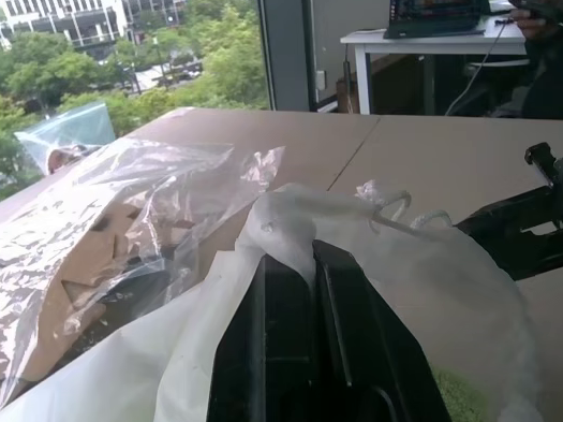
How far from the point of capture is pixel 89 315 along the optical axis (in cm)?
30.6

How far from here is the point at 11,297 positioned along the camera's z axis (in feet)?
1.074

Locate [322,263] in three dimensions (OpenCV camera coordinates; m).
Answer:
(0.008, 0.010, 0.081)

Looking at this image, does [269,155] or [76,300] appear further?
[269,155]

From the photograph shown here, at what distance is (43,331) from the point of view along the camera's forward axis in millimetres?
293

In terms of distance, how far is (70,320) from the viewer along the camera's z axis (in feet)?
0.985

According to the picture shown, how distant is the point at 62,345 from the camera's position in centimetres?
28.6

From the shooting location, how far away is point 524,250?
0.645ft

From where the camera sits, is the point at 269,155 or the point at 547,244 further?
the point at 269,155

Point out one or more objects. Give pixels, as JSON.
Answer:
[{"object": "white fabric", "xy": [133, 397]}]

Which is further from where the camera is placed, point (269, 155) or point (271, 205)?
point (269, 155)

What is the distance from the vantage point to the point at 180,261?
1.239ft

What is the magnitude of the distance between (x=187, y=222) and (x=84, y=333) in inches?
6.26

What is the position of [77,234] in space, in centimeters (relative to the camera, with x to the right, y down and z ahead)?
(-18.9, 2.2, 38.2)

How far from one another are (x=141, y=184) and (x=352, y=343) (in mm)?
437

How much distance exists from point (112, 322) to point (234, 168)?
0.257m

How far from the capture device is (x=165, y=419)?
9.3 centimetres
